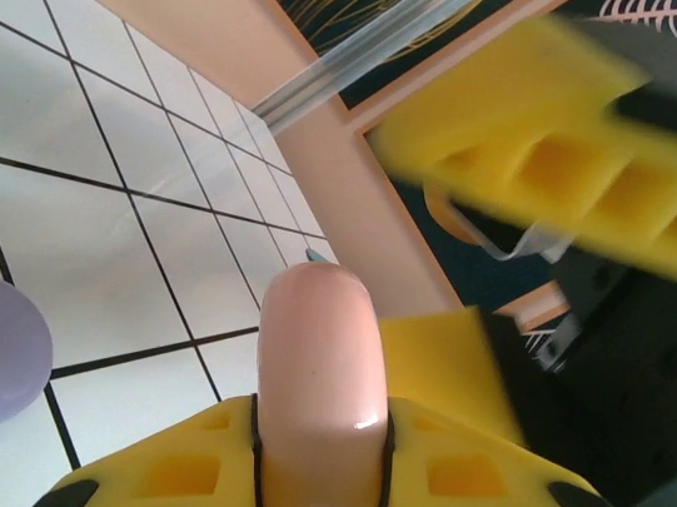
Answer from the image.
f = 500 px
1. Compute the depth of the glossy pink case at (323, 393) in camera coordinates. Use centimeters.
I'd estimate 7 cm.
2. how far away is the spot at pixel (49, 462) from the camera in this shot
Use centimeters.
That's 16 cm.
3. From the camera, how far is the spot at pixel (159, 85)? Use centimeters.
The spot at pixel (159, 85) sits about 42 cm away.
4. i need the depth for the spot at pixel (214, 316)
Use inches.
12 in from the camera.
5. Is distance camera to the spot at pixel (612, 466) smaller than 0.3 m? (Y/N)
Y
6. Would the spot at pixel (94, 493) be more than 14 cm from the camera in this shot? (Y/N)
N
